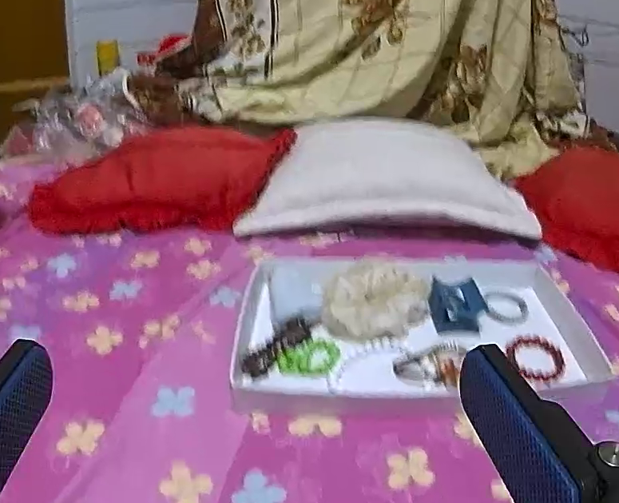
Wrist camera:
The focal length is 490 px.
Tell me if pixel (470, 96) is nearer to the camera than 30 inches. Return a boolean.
false
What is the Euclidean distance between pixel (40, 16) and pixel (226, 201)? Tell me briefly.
My estimate is 41.5 inches.
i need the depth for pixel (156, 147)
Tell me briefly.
Around 29.4 inches.
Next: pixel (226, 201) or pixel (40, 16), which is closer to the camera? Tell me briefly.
Closer: pixel (226, 201)
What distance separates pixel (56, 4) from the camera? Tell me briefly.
46.9 inches or so.
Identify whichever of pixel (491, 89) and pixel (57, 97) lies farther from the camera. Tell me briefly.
That's pixel (491, 89).
